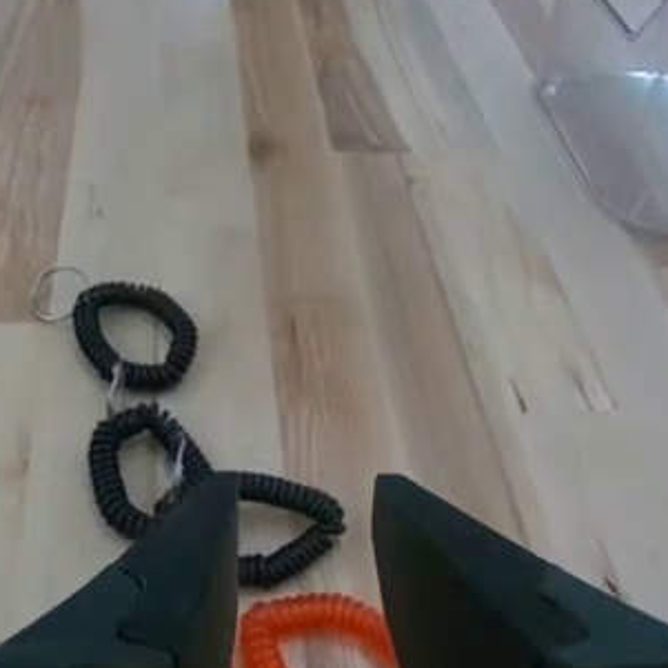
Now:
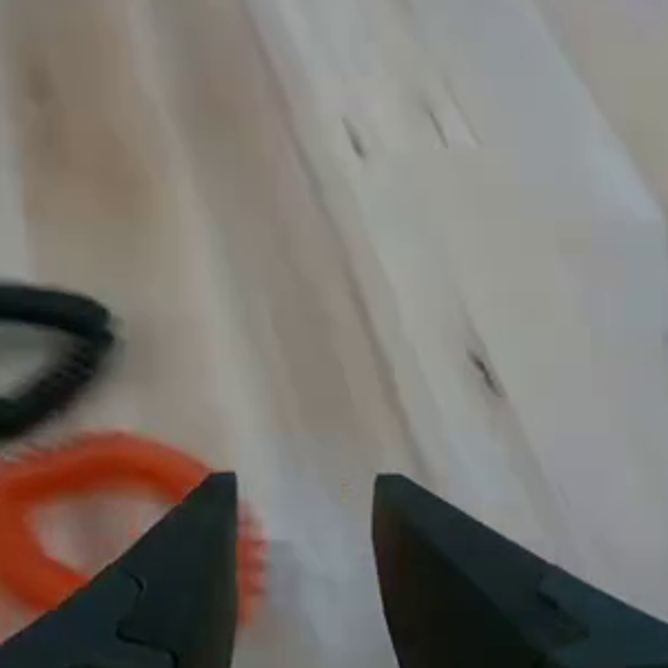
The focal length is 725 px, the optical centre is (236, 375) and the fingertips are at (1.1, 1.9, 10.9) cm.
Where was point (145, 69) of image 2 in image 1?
[366, 326]
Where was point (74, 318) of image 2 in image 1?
[312, 505]
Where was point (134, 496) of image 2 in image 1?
[349, 644]
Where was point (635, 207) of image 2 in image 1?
out of view
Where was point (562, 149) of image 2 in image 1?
out of view
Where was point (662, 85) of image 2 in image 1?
out of view
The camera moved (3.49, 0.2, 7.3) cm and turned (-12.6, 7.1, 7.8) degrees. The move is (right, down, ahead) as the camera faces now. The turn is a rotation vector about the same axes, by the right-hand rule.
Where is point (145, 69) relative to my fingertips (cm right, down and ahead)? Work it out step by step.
Match in image 1: (366, 326)
Lens distortion: small
Corrected for the turn = (366, 326) rotated by (12.6, -7.1, -7.8) degrees = (259, 151)
Disparity in x = 259 - 145 = 114 px
Pixels from centre = 259 - 236 = 23 px
Depth = (focal length * move right - pixels from centre * move ahead) / disparity = (725 * 3.49 - 23 * 7.3) / 114 = (2530.25 - 167.9) / 114 = 2362.35 / 114 = 20.7 cm
Right of the camera = (x - centre x) * depth / focal length = (145 - 236) * 20.7 / 725 = -2.6 cm
Down from the camera = (y - centre y) * depth / focal length = (69 - 375) * 20.7 / 725 = -8.7 cm
Offset = (right, down, depth) - fingertips = (-2.6, -8.7, 20.7) - (1.1, 1.9, 10.9) = (-3.7, -10.6, 9.8) cm
Between the fingers? no
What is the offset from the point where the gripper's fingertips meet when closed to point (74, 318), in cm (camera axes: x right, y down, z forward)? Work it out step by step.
Match in image 1: (312, 505)
Lens distortion: small
Corrected for the turn = (312, 505) rotated by (12.6, -7.1, -7.8) degrees = (227, 339)
Disparity in x = 227 - 74 = 153 px
Pixels from centre = 227 - 236 = -9 px
Depth = (focal length * move right - pixels from centre * move ahead) / disparity = (725 * 3.49 - (-9) * 7.3) / 153 = (2530.25 - (-65.7)) / 153 = 2595.95 / 153 = 17.0 cm
Right of the camera = (x - centre x) * depth / focal length = (74 - 236) * 17.0 / 725 = -3.8 cm
Down from the camera = (y - centre y) * depth / focal length = (318 - 375) * 17.0 / 725 = -1.3 cm
Offset = (right, down, depth) - fingertips = (-3.8, -1.3, 17.0) - (1.1, 1.9, 10.9) = (-4.9, -3.2, 6.1) cm
Between the fingers? no
